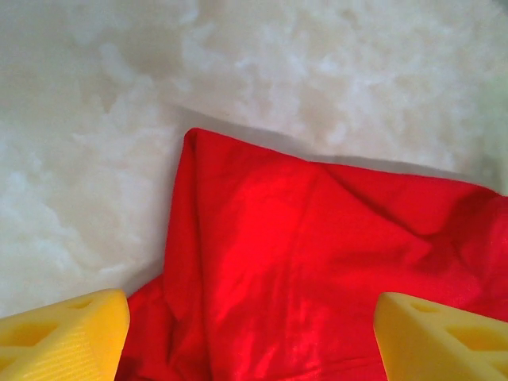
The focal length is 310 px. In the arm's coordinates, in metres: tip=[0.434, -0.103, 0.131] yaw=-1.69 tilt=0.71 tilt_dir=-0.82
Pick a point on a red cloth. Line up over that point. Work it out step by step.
Red cloth: pixel (286, 245)
Spot straight below the gripper: (168, 262)
Offset right in the image ≈ 0.076 m
Offset up in the image ≈ 0.007 m
Image right, in the arm's axes = (cos(yaw), sin(yaw)) = (cos(-1.69), sin(-1.69)) = (-0.119, -0.993)
Image up, in the arm's axes = (-sin(yaw), cos(yaw)) = (0.993, -0.119)
Move = offset right × image right + offset up × image up = 0.076 × (-0.119, -0.993) + 0.007 × (0.993, -0.119) = (-0.002, -0.076) m
Goal = tip + move = (0.434, -0.103) + (-0.002, -0.076) = (0.432, -0.179) m
Distance to move = √((-0.002)² + (-0.076)²) = 0.076 m
Lined up before the move (within 0.02 m)? 0.076 ≥ 0.02, so no
